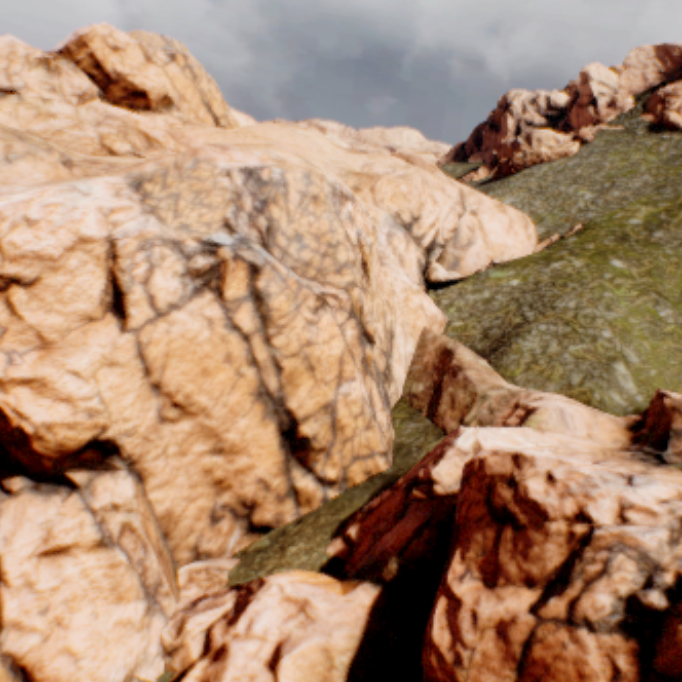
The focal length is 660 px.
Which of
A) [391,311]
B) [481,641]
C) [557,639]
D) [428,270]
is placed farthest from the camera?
[428,270]

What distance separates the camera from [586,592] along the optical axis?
51.5 feet

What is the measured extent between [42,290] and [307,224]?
36.0ft

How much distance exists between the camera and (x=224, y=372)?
2551 cm

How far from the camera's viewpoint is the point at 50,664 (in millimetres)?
21056

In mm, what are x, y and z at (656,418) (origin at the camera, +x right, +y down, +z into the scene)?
(13903, 3342, 27501)

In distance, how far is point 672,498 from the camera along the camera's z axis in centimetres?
1720

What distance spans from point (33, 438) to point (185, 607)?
24.1 feet

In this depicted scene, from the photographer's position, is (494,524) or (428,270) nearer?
(494,524)

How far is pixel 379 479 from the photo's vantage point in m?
30.1

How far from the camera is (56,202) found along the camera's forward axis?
23.6 m

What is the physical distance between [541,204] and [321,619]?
58727 mm

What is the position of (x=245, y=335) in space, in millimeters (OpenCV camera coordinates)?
(-3493, -283, 25978)

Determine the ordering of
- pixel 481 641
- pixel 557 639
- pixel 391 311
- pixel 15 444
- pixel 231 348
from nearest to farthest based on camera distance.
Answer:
pixel 557 639
pixel 481 641
pixel 15 444
pixel 231 348
pixel 391 311

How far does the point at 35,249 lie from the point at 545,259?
3406 cm

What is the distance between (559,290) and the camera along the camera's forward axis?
40.6 metres

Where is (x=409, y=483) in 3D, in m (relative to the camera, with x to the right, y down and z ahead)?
(2.70, 5.24, 24.66)

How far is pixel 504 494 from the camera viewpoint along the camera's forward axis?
19.1m

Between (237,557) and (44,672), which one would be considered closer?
(44,672)

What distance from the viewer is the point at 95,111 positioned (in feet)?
133

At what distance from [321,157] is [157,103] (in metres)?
12.3

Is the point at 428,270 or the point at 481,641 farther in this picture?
the point at 428,270

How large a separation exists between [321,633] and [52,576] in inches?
333
